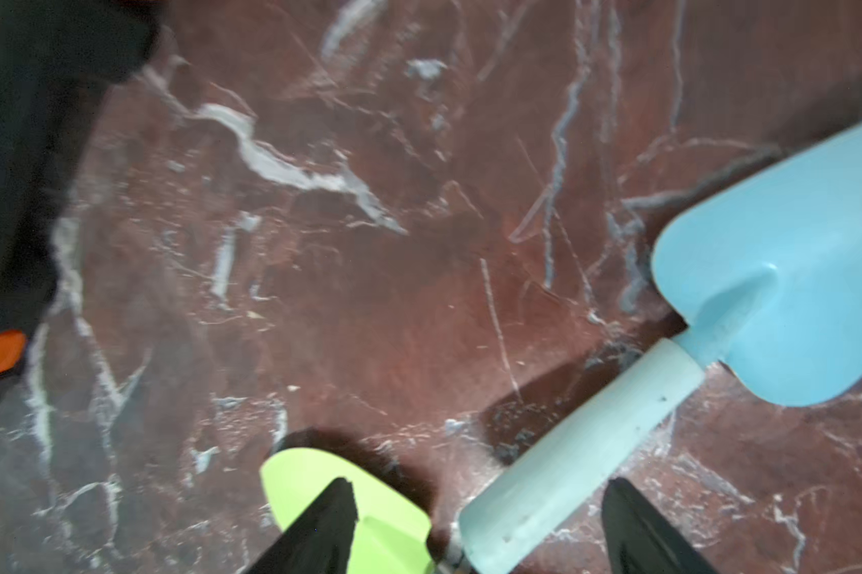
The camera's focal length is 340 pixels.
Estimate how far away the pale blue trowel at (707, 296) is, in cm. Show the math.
Real span ≈ 6.8 cm
Opposite edges: (669, 225), (763, 398)
Span in the image = √((763 - 669)² + (398 - 225)²) = 197 px
Distance = focal length · real span / span in the image = 340 · 6.8 / 197 = 11.7 cm
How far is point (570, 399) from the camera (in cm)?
14.4
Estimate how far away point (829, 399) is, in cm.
12.1
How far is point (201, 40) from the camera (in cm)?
15.3
